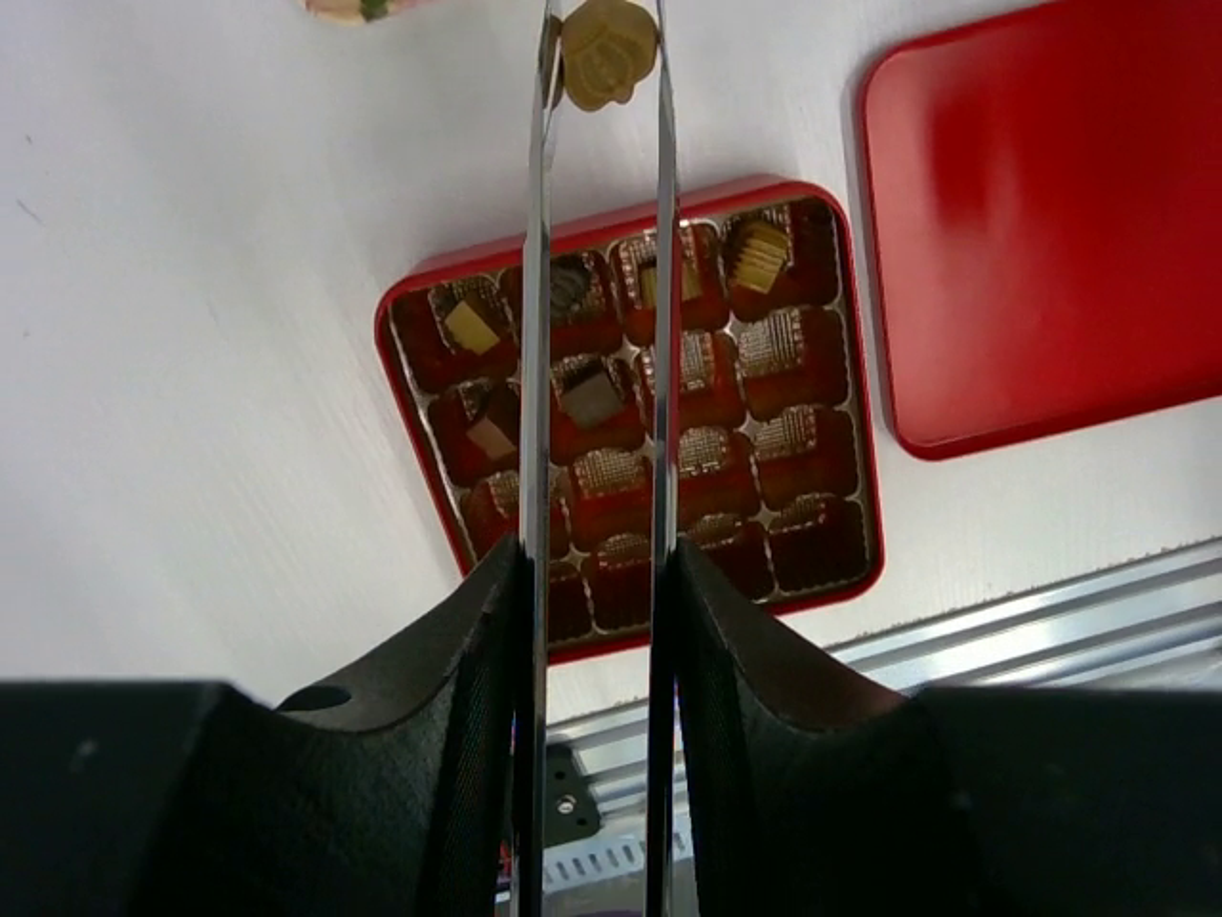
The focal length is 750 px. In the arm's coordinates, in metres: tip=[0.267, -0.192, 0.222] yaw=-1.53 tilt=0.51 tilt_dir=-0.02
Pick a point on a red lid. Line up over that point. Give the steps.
Red lid: at (1045, 138)
Where the gripper would land: (585, 353)
Error right in the image ≈ 0.196 m
Error up in the image ≈ 0.086 m
Image right, in the arm's axes = (cos(yaw), sin(yaw)) = (cos(-1.53), sin(-1.53)) = (0.041, -0.999)
Image up, in the arm's axes = (-sin(yaw), cos(yaw)) = (0.999, 0.041)
Move = error right × image right + error up × image up = 0.196 × (0.041, -0.999) + 0.086 × (0.999, 0.041) = (0.094, -0.192) m
Target = tip + move = (0.267, -0.192) + (0.094, -0.192) = (0.361, -0.384) m
Length of the move = √(0.094² + (-0.192)²) = 0.214 m
Lined up before the move (within 0.02 m)? 0.214 ≥ 0.02, so no
